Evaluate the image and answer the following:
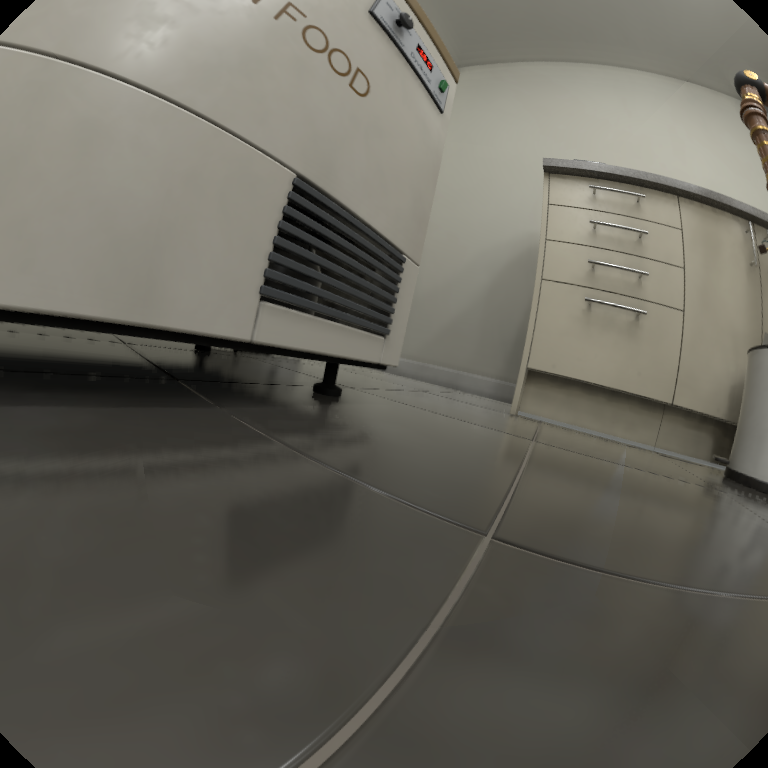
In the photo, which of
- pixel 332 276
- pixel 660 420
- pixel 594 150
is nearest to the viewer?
pixel 332 276

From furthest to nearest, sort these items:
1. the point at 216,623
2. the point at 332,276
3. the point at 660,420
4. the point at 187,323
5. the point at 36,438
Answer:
the point at 660,420
the point at 332,276
the point at 187,323
the point at 36,438
the point at 216,623

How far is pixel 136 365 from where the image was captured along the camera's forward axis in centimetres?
37.2

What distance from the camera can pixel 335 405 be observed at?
45.2 cm

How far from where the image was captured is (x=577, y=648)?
0.223 feet

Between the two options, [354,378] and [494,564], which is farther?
[354,378]

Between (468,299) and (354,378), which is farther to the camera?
(468,299)

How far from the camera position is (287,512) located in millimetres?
140

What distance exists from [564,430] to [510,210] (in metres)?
1.290

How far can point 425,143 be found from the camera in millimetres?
463

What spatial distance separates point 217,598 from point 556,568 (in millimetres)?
152

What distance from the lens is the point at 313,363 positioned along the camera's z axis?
124.2 centimetres

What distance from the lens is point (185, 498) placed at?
0.121 meters

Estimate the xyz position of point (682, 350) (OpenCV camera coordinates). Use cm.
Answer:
(88.2, -9.9, 62.1)

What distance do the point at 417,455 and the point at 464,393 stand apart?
3.990 feet

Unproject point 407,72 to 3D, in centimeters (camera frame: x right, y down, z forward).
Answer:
(4.2, -55.4, 35.7)

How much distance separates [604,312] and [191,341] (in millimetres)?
994

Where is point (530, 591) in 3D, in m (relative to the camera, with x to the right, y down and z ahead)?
(0.064, 0.091, 0.105)

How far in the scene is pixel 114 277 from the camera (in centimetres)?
16.3

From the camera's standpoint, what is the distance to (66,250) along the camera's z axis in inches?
4.83

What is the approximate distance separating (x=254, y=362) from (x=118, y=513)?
0.753 m

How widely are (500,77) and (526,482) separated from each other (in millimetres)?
2726
